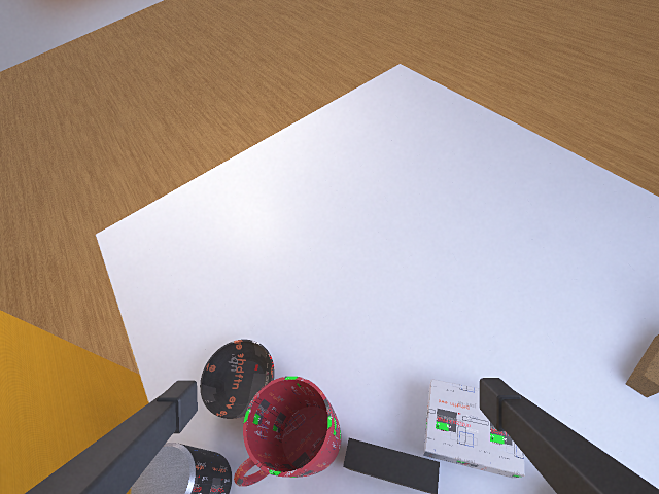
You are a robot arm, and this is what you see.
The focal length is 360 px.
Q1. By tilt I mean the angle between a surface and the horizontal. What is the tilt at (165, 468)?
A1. 0 degrees.

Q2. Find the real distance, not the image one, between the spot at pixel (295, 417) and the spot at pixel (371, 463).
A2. 134 mm.

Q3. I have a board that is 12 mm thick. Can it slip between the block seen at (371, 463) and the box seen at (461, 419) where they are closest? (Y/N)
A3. N.

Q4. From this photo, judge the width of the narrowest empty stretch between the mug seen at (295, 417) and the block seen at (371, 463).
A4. 12 mm.

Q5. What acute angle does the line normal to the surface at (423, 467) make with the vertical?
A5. 0 degrees.

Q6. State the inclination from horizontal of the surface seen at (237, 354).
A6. 48 degrees.

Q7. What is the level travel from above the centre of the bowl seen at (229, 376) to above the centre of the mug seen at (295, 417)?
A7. 127 mm.

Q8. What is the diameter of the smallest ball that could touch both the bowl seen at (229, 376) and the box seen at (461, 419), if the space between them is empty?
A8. 209 mm.

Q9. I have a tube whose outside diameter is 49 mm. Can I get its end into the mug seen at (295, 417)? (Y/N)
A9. Y.

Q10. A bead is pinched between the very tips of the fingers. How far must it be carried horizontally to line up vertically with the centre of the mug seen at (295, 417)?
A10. 104 mm.

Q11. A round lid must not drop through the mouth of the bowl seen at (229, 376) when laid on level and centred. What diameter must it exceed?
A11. 105 mm.

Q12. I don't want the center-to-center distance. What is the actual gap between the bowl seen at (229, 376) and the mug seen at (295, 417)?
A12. 27 mm.

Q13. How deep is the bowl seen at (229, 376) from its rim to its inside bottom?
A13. 29 mm.

